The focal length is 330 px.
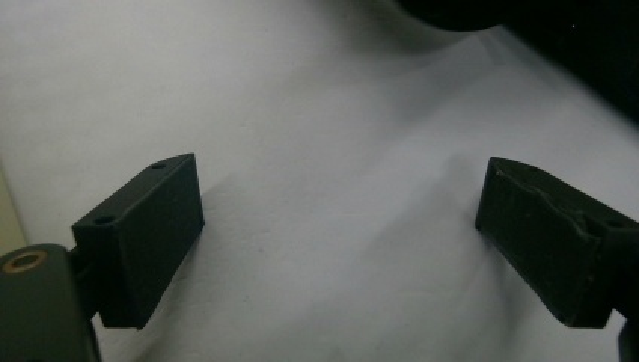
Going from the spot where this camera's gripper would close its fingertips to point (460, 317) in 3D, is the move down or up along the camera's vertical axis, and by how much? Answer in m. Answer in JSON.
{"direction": "down", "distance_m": 0.030}

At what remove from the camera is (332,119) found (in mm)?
115

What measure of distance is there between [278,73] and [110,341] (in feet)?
0.323

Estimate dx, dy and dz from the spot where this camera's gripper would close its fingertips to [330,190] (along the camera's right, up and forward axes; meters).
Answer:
(-0.007, 0.003, -0.010)

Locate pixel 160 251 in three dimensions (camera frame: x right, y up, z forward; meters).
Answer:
(-0.034, -0.015, 0.069)

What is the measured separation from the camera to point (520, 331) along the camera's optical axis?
0.283ft

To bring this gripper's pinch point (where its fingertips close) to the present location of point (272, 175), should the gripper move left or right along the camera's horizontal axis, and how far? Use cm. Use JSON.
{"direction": "left", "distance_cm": 2.5}

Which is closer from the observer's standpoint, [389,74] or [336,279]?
[336,279]

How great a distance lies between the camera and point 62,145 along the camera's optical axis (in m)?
0.107

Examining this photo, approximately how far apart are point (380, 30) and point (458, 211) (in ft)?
0.266

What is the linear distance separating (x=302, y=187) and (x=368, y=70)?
0.181 feet

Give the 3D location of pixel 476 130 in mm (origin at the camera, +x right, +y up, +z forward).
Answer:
(56, 18, 115)

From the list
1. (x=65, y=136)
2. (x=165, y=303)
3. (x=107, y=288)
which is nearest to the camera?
(x=107, y=288)

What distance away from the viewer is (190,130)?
0.111 m

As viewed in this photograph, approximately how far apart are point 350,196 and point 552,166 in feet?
0.230

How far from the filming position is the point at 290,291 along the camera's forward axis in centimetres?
8.9

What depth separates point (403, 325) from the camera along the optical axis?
8.6 centimetres

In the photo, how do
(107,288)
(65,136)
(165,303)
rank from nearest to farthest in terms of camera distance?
(107,288) < (165,303) < (65,136)

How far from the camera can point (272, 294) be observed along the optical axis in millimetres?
89

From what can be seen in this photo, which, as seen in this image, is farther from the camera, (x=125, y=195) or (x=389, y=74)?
(x=389, y=74)

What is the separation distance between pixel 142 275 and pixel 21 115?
0.304 ft

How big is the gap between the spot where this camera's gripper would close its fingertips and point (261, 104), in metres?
0.046

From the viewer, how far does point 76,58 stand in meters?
0.124

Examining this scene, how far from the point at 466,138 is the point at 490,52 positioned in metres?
0.045

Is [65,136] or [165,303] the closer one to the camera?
[165,303]

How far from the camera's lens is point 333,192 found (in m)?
0.103

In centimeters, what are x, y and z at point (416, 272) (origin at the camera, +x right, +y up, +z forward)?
(2.8, -2.6, 9.2)
